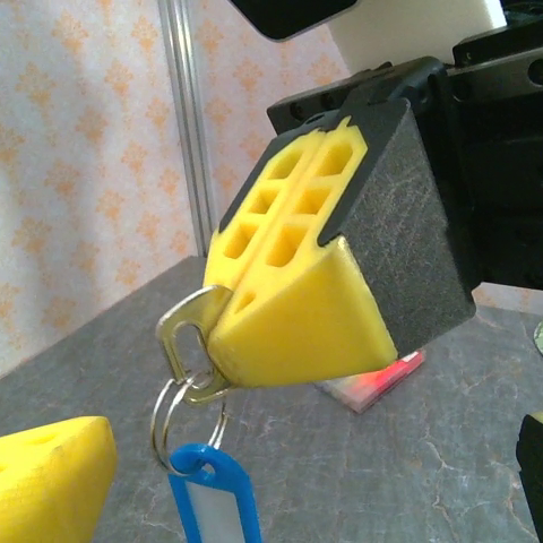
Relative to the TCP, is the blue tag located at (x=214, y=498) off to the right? no
